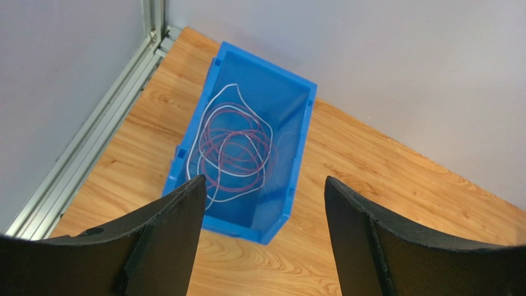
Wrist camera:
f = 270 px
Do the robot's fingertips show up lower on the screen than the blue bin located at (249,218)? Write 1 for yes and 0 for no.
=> 0
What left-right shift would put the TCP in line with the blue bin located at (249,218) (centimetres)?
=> 2.8 cm left
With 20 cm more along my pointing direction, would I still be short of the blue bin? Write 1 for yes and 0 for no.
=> 0
